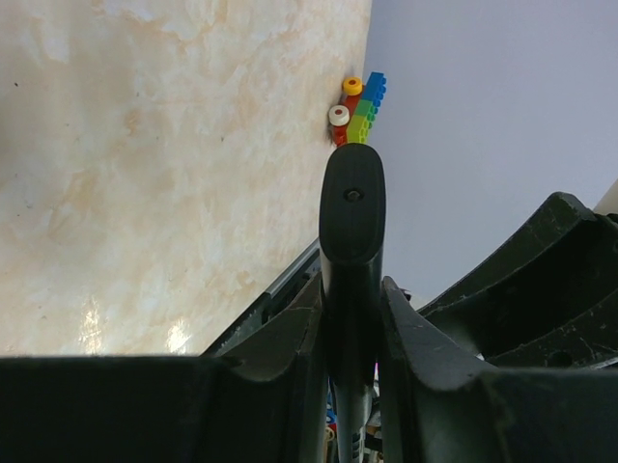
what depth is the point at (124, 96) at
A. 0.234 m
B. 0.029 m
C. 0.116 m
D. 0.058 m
A.
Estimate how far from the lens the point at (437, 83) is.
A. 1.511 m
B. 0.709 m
B.
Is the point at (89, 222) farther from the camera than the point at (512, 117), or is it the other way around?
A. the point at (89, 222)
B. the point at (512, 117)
B.
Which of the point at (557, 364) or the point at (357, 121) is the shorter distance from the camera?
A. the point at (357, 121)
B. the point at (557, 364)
B.
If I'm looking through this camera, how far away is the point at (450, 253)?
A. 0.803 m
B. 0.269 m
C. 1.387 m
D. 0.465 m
A.
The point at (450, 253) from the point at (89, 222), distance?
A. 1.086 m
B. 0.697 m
B.
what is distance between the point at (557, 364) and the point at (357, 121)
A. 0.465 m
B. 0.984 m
A.
